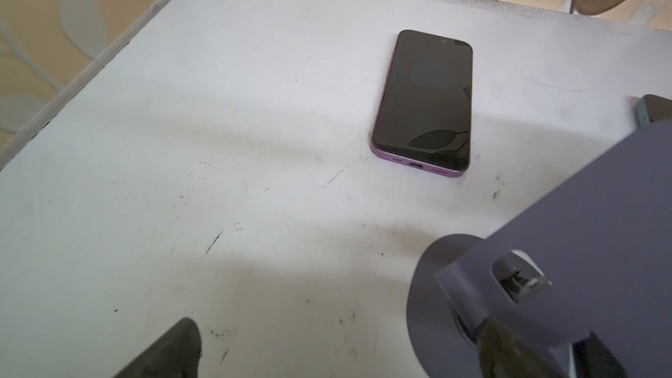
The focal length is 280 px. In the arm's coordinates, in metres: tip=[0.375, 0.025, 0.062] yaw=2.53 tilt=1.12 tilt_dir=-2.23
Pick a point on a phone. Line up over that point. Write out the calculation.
Phone: pixel (420, 132)
Going straight down, the gripper lands at: (331, 351)
Error right in the picture ≈ 0.062 m
Error up in the picture ≈ 0.130 m
Picture right, in the arm's axes = (cos(yaw), sin(yaw)) = (cos(2.53), sin(2.53)) = (-0.819, 0.574)
Picture up, in the arm's axes = (-sin(yaw), cos(yaw)) = (-0.574, -0.819)
Move = error right × picture right + error up × picture up = 0.062 × (-0.819, 0.574) + 0.130 × (-0.574, -0.819) = (-0.125, -0.071) m
Target = tip + move = (0.375, 0.025) + (-0.125, -0.071) = (0.250, -0.046) m
Distance to move = √((-0.125)² + (-0.071)²) = 0.144 m
Lined up before the move (within 0.02 m)? 0.144 ≥ 0.02, so no
